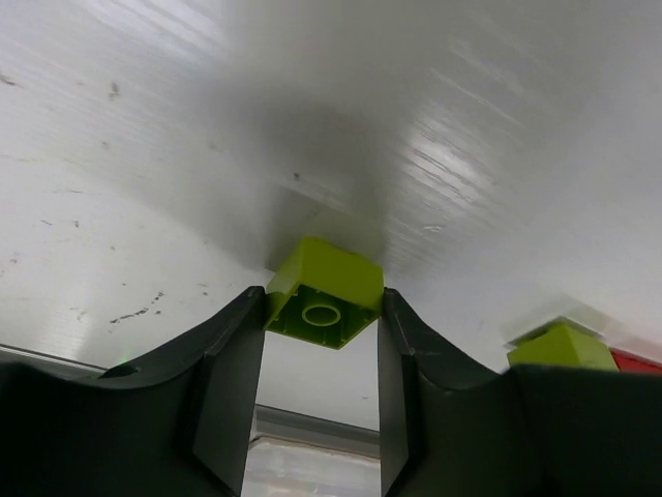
Operator: From this vantage point, how far off is pixel column 74, row 141?
1. 11 cm
2. 5 cm
3. 2 cm
4. 1 cm
Robot: 1
Operator: From this vantage point, how far off is pixel column 613, row 241?
1. 14 cm
2. 26 cm
Robot: 1
Operator: From this vantage point, how far off is pixel column 506, row 335?
1. 19 cm
2. 10 cm
3. 34 cm
Robot: 1
Operator: From this vantage point, how far off is pixel column 27, row 223?
1. 9 cm
2. 14 cm
Robot: 2
Operator: From this vantage point, how far off is pixel column 292, row 34?
1. 35 cm
2. 18 cm
3. 68 cm
4. 9 cm
Robot: 4
Operator: From this vantage point, how far off is pixel column 29, row 282?
1. 16 cm
2. 35 cm
Robot: 1
Operator: Looking at this photo, what's the depth of pixel column 349, row 51?
1. 16 cm
2. 9 cm
Robot: 2
